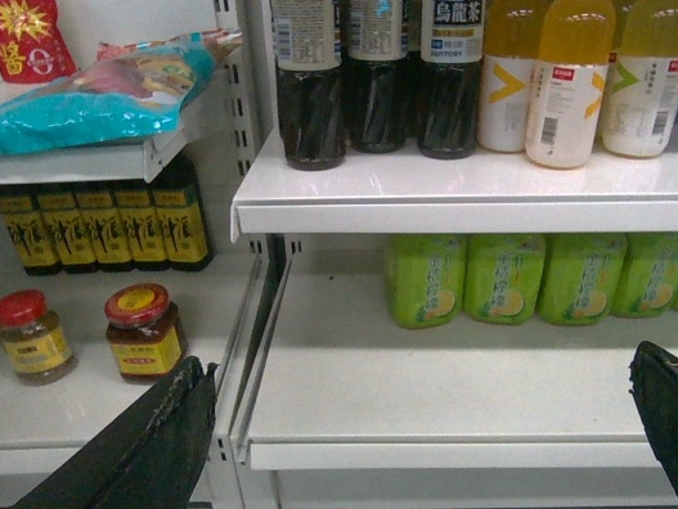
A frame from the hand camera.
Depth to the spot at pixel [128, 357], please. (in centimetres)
63.4 cm
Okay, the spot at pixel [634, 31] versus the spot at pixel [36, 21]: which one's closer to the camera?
the spot at pixel [634, 31]
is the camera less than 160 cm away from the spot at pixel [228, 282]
yes
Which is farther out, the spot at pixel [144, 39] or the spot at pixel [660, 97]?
the spot at pixel [144, 39]
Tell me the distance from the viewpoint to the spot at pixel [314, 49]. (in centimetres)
48.4 cm
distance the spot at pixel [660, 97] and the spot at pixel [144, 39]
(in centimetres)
66.7 cm
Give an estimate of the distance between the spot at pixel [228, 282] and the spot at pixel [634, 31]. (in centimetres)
65.3 cm
